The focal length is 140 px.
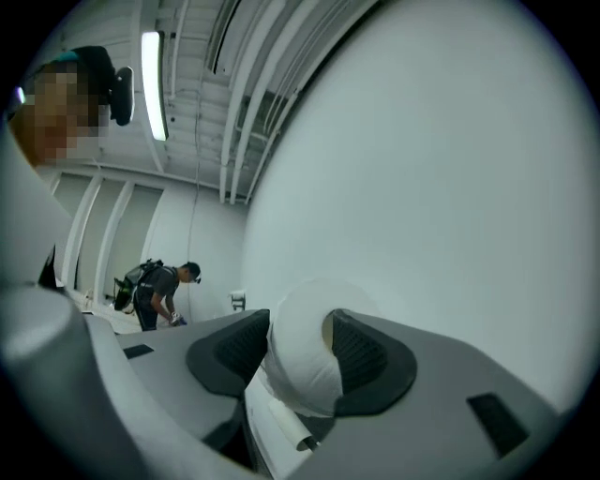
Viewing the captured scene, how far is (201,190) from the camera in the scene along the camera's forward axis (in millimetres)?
2202

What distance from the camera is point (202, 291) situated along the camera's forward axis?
1787 millimetres

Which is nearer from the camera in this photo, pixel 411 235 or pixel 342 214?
pixel 411 235

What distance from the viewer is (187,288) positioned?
169.9cm

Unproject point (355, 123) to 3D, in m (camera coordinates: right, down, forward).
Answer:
(0.134, -0.286, 0.278)

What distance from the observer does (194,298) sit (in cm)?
170.4

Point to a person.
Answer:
[158, 293]

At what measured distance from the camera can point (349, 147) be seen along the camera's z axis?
28.9 cm

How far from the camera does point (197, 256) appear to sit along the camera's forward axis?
1907 mm

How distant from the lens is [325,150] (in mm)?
387

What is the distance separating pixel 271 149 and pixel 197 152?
4.115 feet

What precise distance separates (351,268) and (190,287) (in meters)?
2.373

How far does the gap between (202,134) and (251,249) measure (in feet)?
5.583

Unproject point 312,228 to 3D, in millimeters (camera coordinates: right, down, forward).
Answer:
(30, -29, 366)

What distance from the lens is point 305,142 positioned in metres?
0.570

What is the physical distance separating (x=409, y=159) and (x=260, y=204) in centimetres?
130.6

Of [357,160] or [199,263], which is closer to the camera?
[357,160]

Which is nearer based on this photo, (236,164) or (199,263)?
(236,164)
